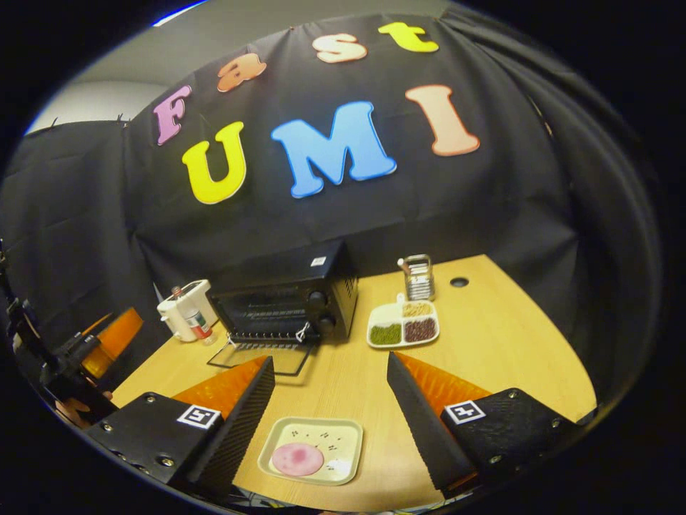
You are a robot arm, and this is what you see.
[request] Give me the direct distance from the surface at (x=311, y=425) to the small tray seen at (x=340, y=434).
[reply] 6 centimetres
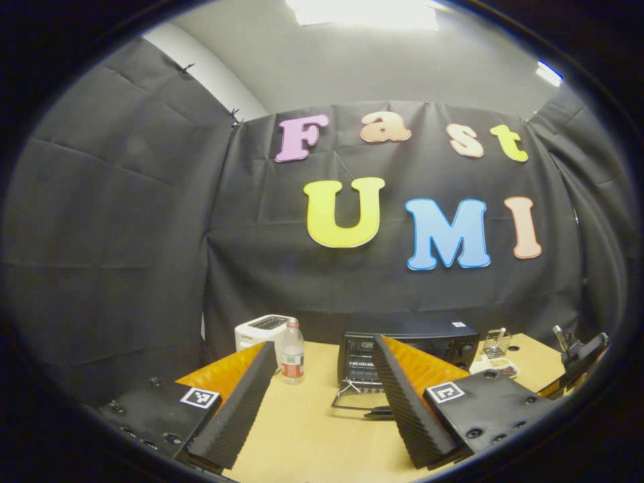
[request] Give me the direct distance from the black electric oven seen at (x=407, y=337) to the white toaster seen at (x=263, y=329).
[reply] 39 centimetres
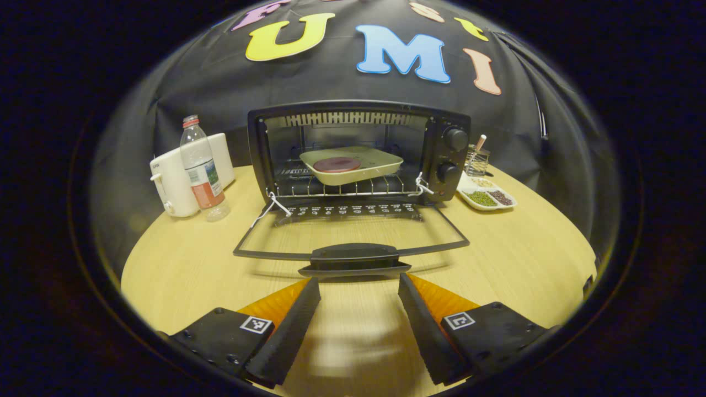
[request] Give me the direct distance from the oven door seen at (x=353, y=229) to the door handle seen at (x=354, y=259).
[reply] 10 centimetres
